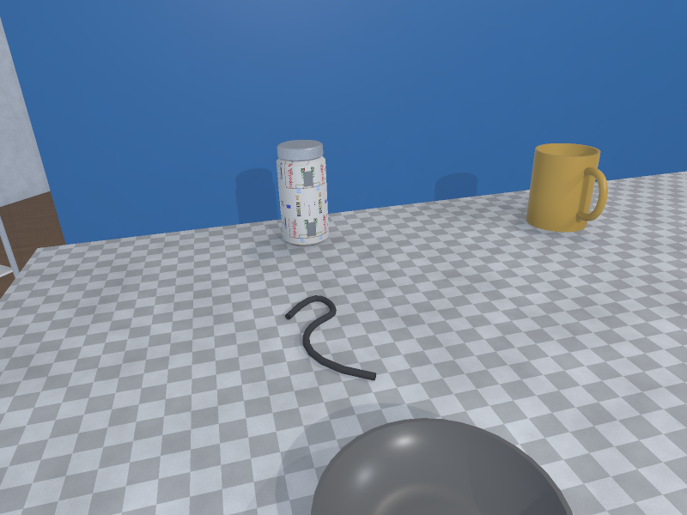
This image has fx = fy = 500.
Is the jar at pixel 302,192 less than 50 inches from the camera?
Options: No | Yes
Yes
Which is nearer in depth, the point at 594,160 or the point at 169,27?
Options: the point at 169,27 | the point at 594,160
the point at 594,160
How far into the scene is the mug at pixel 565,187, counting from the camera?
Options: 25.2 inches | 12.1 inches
25.2 inches
